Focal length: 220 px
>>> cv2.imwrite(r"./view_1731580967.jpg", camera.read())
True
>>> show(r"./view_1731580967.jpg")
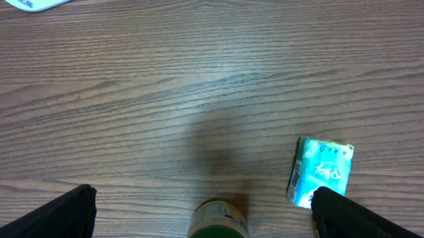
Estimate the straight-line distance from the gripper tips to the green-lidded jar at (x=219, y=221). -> 12 cm
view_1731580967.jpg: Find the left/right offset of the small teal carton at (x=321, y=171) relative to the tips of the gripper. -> 12 cm right
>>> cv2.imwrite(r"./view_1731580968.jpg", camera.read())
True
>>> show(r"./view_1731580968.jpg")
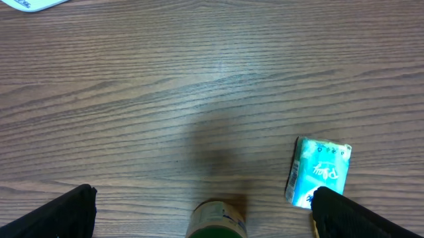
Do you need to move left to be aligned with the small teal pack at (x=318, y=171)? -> No
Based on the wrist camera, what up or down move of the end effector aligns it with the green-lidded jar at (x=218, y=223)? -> 10 cm down
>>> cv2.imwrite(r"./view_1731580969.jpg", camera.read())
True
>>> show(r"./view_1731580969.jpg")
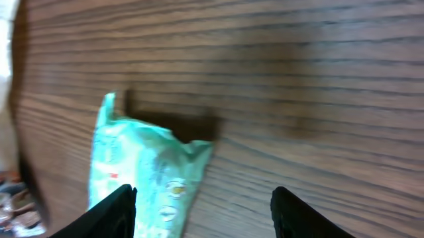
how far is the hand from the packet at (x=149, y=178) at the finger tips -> 4 cm
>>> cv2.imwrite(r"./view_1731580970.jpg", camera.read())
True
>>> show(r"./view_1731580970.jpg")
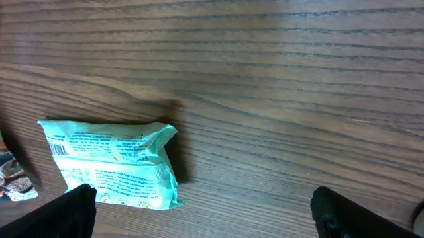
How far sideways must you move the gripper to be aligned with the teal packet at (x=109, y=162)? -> 8 cm left
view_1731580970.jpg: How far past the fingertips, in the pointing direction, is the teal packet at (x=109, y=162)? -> 6 cm
